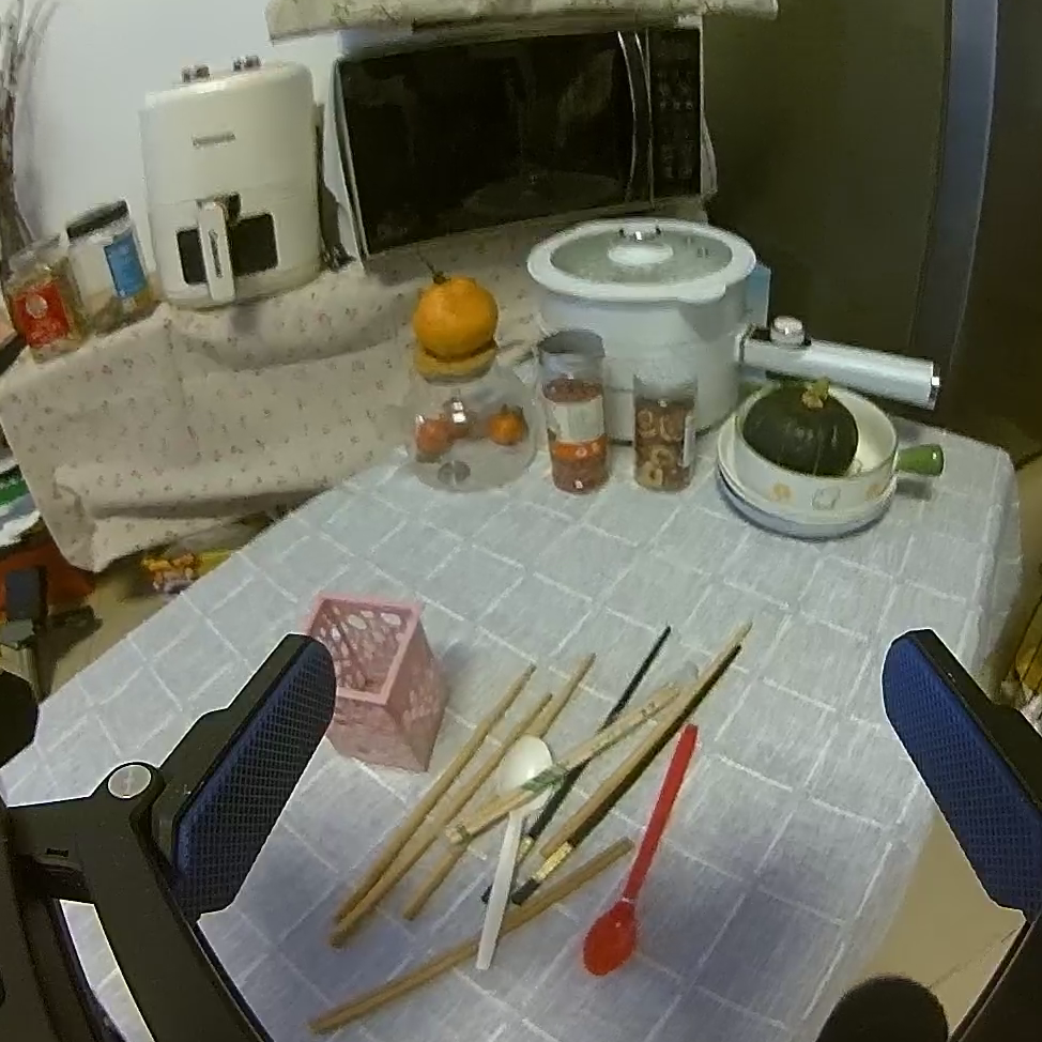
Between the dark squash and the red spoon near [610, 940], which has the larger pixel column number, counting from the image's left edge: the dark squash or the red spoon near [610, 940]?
the dark squash

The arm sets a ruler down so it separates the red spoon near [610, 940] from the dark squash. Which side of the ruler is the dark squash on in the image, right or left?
right

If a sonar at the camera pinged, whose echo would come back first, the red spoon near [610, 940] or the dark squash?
the red spoon

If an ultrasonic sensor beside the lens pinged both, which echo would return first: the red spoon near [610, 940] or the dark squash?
the red spoon

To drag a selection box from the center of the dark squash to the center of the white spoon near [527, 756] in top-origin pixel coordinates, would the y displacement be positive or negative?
positive

